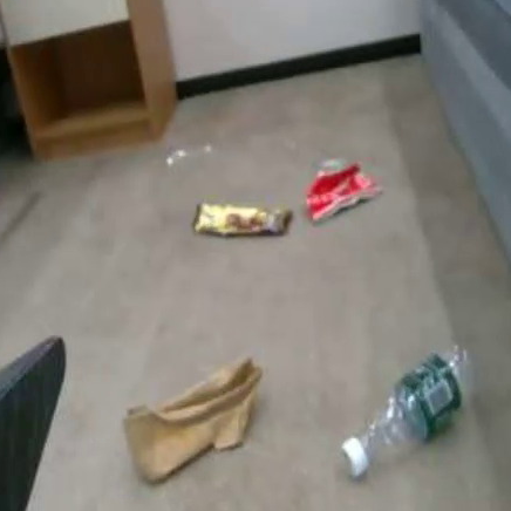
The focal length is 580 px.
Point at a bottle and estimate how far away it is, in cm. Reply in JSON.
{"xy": [413, 409], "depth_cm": 66.9}
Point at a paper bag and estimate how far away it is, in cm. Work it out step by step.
Location: (195, 420)
Endpoints: (130, 453), (257, 395)
Size in the image = sqrt((257 - 130)^2 + (453 - 395)^2) = 140 px
True size: about 17.2 cm
Depth = focal length * true size / size in the image = 580 * 17.2 / 140 = 71.3 cm
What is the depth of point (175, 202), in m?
1.367
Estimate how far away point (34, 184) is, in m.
1.652
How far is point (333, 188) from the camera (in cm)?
119.5
